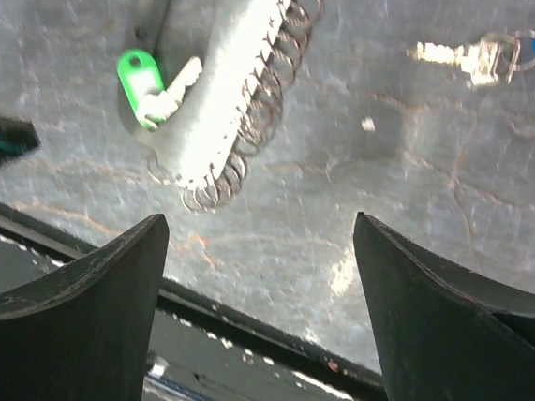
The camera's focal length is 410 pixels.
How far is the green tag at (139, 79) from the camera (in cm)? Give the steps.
Actual size ≈ 2.2 cm
Endpoints: (122, 86), (158, 72)
Size in pixels = √((158 − 122)² + (86 − 72)²) = 39 px
Depth = focal length × actual size / size in pixels = 410 × 2.2 / 39 = 23.1 cm
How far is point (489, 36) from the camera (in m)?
0.200
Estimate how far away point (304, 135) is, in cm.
23.5
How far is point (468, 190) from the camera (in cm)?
22.3
